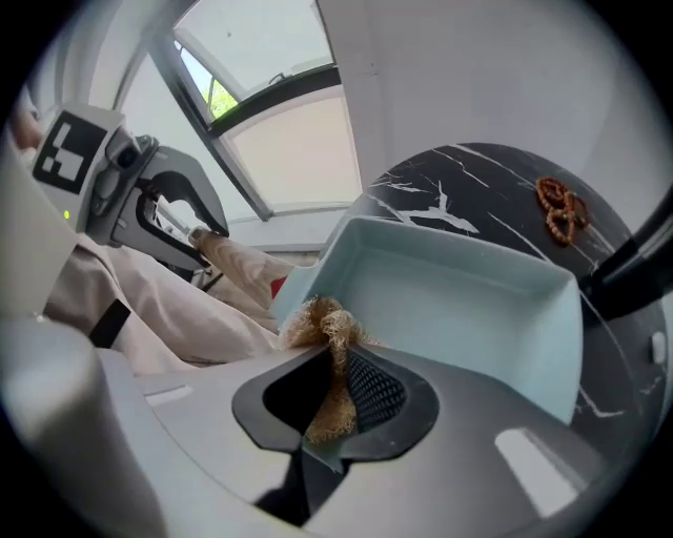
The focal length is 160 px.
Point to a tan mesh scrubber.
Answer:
(327, 326)

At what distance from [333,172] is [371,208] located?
96.7cm

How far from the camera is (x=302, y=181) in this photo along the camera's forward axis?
1.071 m

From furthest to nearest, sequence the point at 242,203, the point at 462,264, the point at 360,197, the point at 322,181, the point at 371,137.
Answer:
1. the point at 242,203
2. the point at 322,181
3. the point at 371,137
4. the point at 360,197
5. the point at 462,264

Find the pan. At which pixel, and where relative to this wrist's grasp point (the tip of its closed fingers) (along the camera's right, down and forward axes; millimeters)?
(451, 306), offset (94, -21, -1)

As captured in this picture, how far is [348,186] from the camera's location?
41.80 inches

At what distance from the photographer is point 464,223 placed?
0.142 meters

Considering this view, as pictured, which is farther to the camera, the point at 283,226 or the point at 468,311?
the point at 283,226

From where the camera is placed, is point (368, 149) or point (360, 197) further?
point (368, 149)

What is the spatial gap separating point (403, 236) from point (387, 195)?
97 millimetres

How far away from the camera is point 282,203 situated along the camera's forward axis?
51.39 inches

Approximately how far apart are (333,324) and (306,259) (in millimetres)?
1144

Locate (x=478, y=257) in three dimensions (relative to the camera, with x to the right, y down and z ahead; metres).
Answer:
(0.107, -0.005, 0.098)

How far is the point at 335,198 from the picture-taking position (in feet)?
3.868

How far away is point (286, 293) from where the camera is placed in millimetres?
110

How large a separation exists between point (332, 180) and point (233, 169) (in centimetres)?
71.2

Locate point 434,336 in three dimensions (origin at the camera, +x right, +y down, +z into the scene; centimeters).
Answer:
(6.9, 5.2, 9.9)

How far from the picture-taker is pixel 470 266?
0.107 metres

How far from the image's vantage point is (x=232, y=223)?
1.563m
